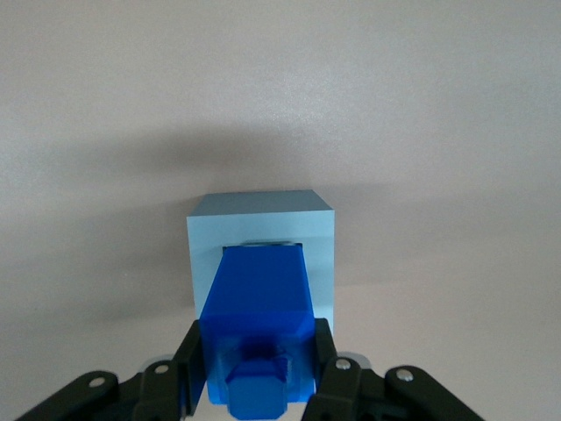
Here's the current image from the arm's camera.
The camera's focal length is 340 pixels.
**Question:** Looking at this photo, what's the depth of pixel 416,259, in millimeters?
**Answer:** 310 millimeters

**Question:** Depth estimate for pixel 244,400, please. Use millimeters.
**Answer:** 121 millimeters

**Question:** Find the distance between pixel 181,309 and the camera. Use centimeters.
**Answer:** 30.1 centimeters

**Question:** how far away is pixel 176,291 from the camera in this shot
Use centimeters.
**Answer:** 29.7 centimeters

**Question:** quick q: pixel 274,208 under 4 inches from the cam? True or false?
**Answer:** false

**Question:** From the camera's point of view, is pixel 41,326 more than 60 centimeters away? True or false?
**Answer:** false

